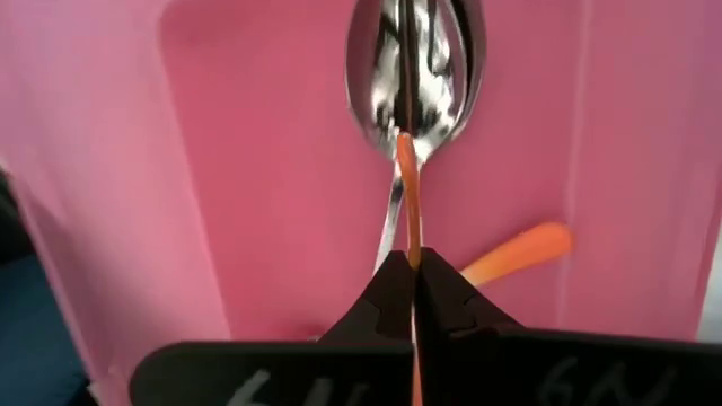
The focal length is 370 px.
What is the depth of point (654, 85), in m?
0.117
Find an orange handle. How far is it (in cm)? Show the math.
Pixel: (543, 243)
Opposite edges: (511, 239), (522, 268)
Apparent span = √((522 - 511)² + (268 - 239)²) = 31 px
Actual span ≈ 1.2 cm
Distance = focal length · actual span / apparent span = 370 · 1.2 / 31 = 14.3 cm
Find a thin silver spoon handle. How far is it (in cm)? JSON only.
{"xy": [392, 223], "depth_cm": 15.1}
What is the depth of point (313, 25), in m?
0.138
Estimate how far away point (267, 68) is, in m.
0.148
